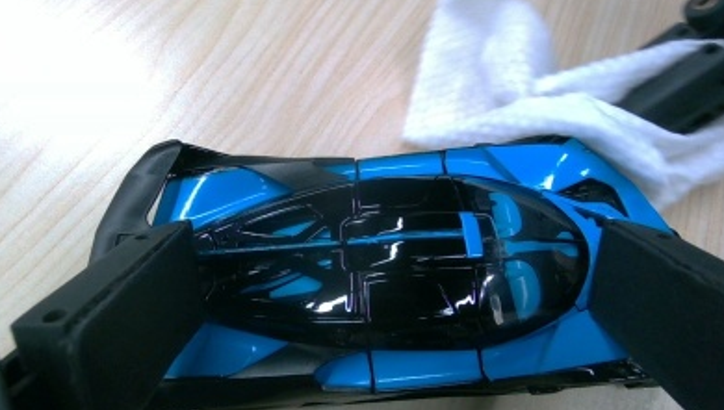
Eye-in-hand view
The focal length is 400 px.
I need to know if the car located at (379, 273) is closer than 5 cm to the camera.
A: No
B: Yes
A: No
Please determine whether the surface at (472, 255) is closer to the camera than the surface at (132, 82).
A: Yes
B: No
A: Yes
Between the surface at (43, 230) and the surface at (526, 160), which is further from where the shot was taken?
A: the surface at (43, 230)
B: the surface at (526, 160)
A: the surface at (43, 230)
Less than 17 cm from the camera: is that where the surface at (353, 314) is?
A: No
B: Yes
B: Yes
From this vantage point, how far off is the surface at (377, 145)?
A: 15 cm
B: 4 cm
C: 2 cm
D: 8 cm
A: 15 cm
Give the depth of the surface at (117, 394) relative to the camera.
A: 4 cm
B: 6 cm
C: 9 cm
B: 6 cm
